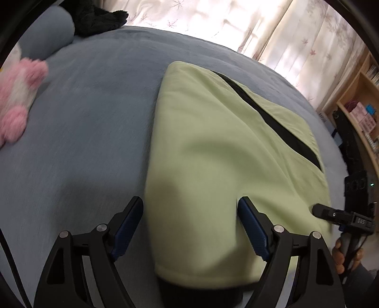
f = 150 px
Taking depth into account, the pale green garment near (213,147) and the grey-blue bed cover near (90,123) are 5 inches apart.
Taking depth into account, the point at (284,100) and the point at (146,254) are 20 inches apart.
Taking depth into account, the point at (134,84) and the point at (158,227) are 7 inches apart.
Taking depth into account, the point at (162,242) and the point at (73,152) are 4 inches apart.
Of the pale green garment near (213,147) and the point at (291,179), the more distant from the viewpoint is the point at (291,179).
The grey-blue bed cover near (90,123) is at a depth of 4 inches.
